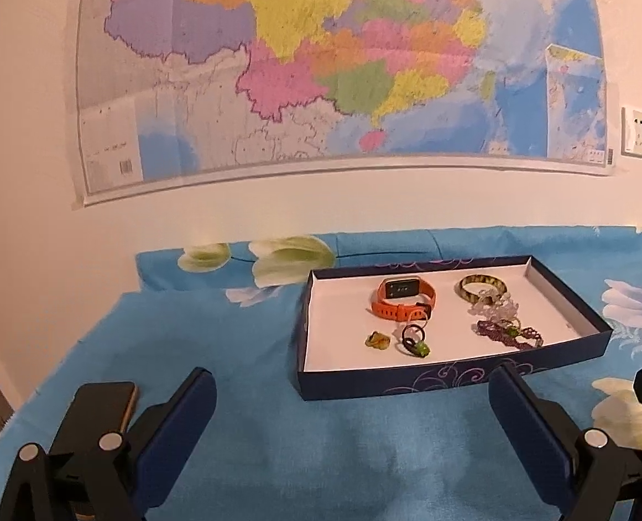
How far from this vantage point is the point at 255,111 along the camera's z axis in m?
0.436

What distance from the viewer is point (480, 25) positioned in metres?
0.358

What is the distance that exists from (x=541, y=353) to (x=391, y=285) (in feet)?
0.611

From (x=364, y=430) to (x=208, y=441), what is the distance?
11.8 cm

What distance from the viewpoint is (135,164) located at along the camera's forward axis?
472mm

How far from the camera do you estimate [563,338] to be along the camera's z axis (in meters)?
0.276

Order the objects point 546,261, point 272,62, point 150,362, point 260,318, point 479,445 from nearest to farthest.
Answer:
point 479,445
point 150,362
point 260,318
point 272,62
point 546,261

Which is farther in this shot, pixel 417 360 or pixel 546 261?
pixel 546 261

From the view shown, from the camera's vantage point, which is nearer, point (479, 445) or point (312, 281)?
point (479, 445)

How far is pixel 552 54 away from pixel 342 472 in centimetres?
59.3

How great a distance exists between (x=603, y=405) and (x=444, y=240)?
0.317m

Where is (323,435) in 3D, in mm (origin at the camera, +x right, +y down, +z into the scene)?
(0, 126, 224)

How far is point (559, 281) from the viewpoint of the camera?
1.082 ft

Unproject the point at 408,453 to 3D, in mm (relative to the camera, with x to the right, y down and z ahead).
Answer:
(57, 132, 199)

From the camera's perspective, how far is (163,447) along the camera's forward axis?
71mm

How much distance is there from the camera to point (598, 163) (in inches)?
16.32

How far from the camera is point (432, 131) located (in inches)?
16.94

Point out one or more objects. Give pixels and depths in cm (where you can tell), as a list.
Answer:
- green stone (422, 349): 28.9 cm
- wall (338, 201): 47.8 cm
- dark blue tray (449, 374): 24.3 cm
- clear bead bracelet (497, 308)
- greenish bangle (482, 285)
- orange watch (403, 299)
